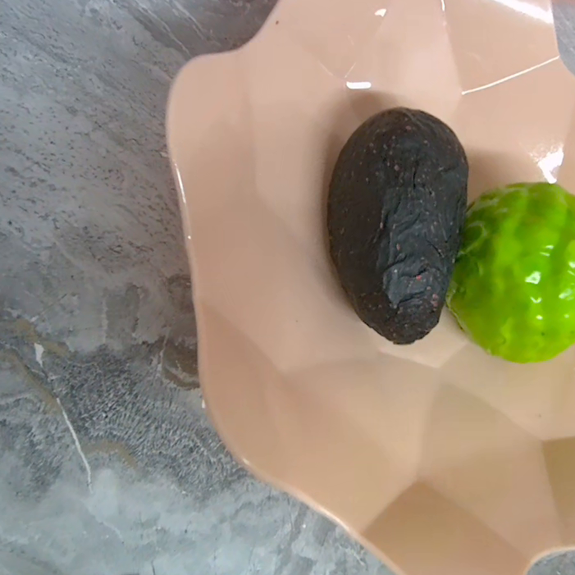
[request] Seen from in front of a backlit sign showing this photo, does the black avocado appear to the right or left of the bumpy lime-green ball?
a: left
b: right
[reply] a
[request] Which side of the bumpy lime-green ball do I nudge, right or left, so it ends up closer to the middle of the image?
a: right
b: left
[reply] a
[request] Would a sleeve tailored to the black avocado be too loose on the salmon-pink fruit bowl at pixel <444, 462>?
a: no
b: yes
[reply] a
[request] Suppose the black avocado exactly fills one box and the salmon-pink fruit bowl at pixel <444, 462> exactly fills another. Which box holds the salmon-pink fruit bowl at pixel <444, 462>, the smaller box or the bigger box?
a: the bigger box
b: the smaller box
[reply] a
[request] Is a small leftward camera yaw a good way to centre the black avocado?
a: yes
b: no
[reply] b
